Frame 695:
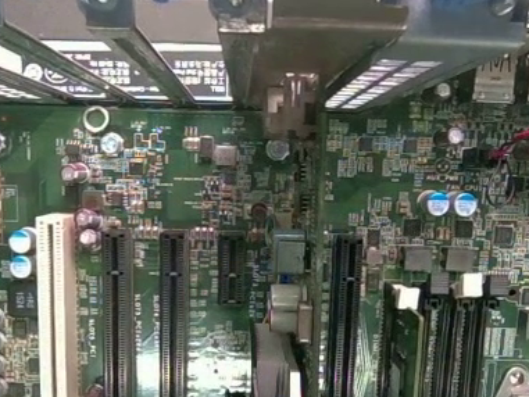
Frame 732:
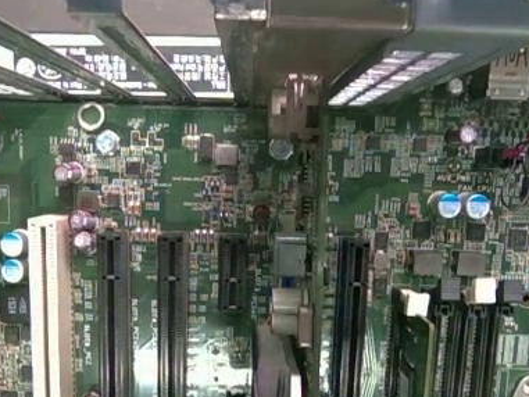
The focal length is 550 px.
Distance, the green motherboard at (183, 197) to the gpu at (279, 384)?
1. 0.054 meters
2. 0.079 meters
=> 2
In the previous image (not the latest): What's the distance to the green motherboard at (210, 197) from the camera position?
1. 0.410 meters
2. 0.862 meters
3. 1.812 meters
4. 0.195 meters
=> 4
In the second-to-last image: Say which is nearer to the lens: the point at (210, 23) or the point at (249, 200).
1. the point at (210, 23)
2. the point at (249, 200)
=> 1
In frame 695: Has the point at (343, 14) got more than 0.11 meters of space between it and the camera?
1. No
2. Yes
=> 1
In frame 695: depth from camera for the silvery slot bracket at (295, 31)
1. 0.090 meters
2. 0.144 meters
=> 1
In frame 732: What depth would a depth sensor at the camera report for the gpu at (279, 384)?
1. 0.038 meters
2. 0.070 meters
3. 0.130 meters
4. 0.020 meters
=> 3
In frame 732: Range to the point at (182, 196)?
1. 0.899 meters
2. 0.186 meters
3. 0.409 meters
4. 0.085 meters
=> 2
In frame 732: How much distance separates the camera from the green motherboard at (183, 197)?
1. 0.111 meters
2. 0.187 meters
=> 2
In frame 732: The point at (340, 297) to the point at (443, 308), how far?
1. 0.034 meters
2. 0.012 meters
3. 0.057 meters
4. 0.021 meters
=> 1
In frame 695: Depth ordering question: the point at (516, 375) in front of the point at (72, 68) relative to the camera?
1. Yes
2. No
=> 2
